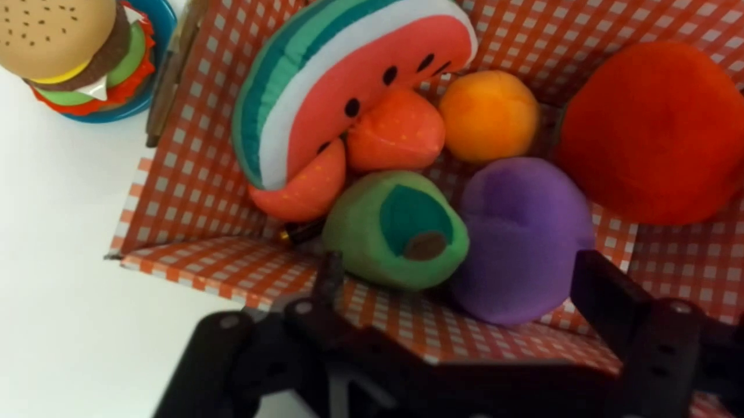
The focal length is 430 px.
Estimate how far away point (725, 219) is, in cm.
19.6
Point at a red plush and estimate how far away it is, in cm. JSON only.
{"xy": [651, 133], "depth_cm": 17.0}
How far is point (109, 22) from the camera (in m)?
0.22
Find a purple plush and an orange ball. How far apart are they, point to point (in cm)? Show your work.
Purple plush: pixel (523, 250), depth ≈ 18.3 cm
Orange ball: pixel (488, 116), depth ≈ 21.5 cm
Difference in the image plane ≈ 6.5 cm
Depth difference = 21.5 − 18.3 = 3.2 cm
Distance = √(difference in the image plane² + depth difference²) = √(6.5² + 3.2²) = 7.2 cm
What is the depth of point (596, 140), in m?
0.19
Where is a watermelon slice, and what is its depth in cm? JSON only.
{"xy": [349, 87], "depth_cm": 16.7}
